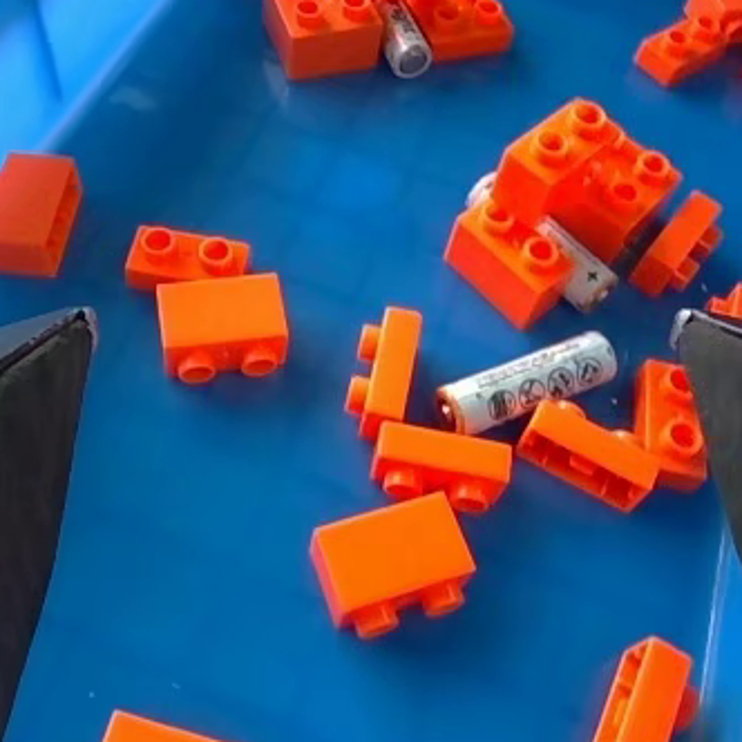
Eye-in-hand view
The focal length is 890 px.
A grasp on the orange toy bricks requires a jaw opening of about 2.9 cm.
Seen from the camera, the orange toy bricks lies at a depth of 20.9 cm.
